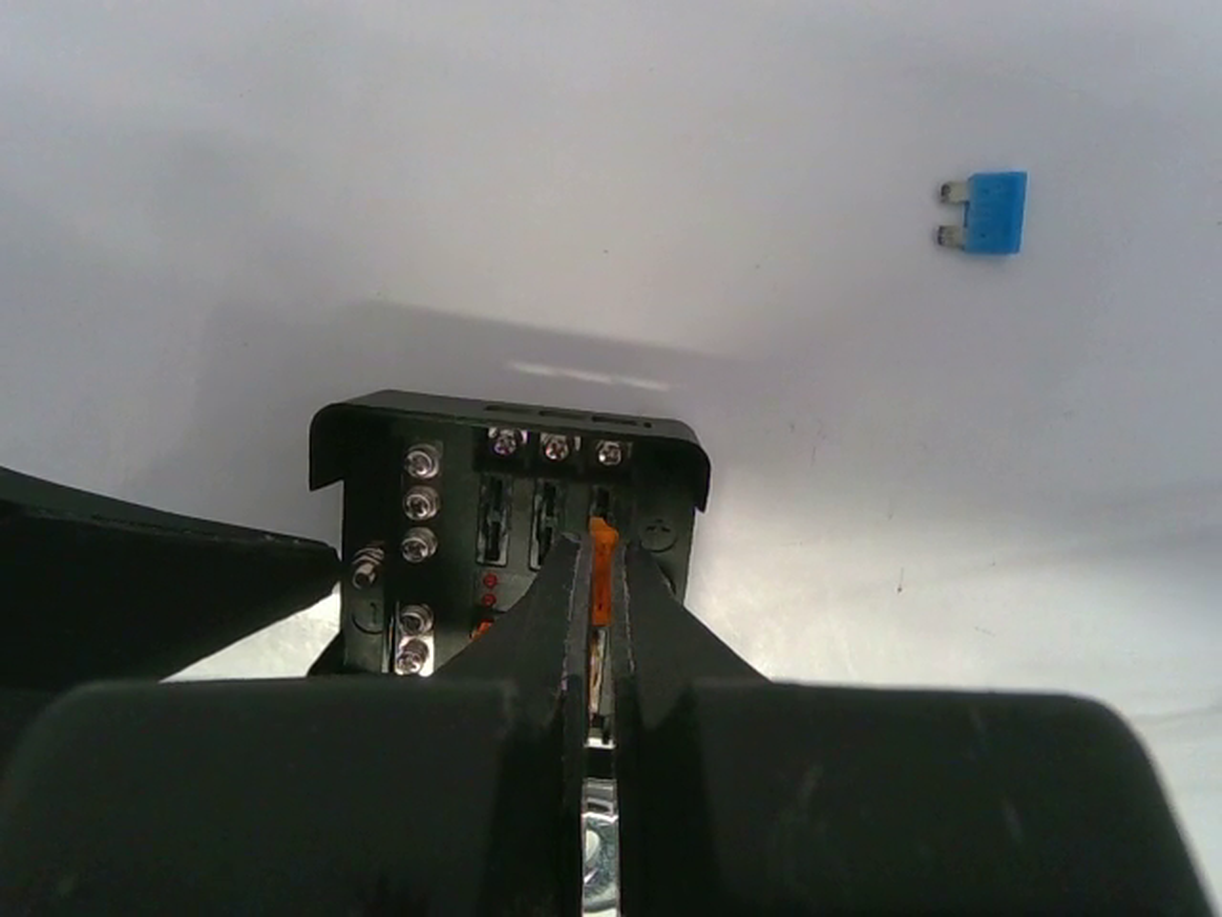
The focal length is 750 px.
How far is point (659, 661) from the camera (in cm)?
8.4
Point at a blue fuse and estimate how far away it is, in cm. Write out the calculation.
Location: (990, 195)
Opposite edges: (980, 252), (984, 172)
Span in the image = sqrt((984 - 980)**2 + (252 - 172)**2) = 80 px
Real span ~ 1.8 cm
Depth = focal length * real span / span in the image = 750 * 1.8 / 80 = 16.9 cm
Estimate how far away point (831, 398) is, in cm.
18.9
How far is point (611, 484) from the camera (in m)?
0.171
